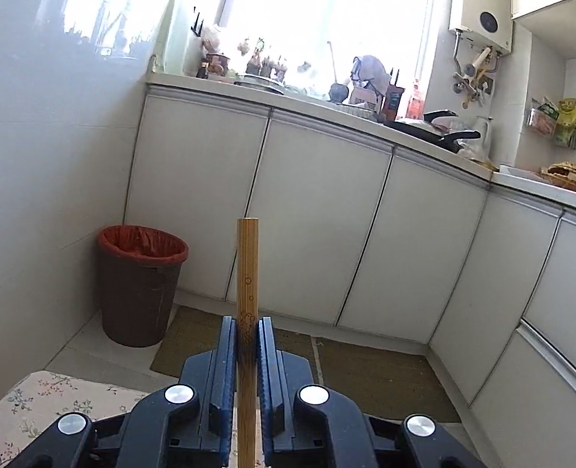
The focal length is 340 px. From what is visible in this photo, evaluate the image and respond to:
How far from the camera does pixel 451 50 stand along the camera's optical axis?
1427mm

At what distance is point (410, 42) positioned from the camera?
1.545 m

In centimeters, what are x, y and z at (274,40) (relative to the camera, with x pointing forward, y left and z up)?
(151.3, 4.3, 95.8)

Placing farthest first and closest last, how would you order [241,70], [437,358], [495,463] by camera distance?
[241,70], [437,358], [495,463]

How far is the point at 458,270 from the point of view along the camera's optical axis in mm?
1148

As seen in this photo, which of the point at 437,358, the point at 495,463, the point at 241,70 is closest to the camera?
the point at 495,463

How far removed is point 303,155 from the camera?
102.6cm

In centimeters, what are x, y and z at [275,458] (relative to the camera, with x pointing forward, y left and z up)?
(6.6, 0.1, -5.0)

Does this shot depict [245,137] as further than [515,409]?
Yes

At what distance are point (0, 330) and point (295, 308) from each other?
0.910m

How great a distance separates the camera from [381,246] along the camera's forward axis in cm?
111.4

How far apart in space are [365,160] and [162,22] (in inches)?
30.50

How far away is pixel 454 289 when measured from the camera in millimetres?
1170

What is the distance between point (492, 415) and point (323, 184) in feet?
2.864

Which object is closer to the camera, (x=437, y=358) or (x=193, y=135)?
(x=193, y=135)

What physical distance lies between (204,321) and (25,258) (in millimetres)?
683

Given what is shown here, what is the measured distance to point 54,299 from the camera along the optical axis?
68.9 centimetres

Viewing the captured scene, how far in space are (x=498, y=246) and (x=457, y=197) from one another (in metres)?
0.222

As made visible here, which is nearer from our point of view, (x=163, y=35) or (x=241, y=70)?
(x=163, y=35)

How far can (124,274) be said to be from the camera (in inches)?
31.59

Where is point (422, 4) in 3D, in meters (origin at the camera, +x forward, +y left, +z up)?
(1.490, -0.781, 1.259)

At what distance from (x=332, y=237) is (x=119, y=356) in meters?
0.738

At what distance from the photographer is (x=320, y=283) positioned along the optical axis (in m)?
1.146
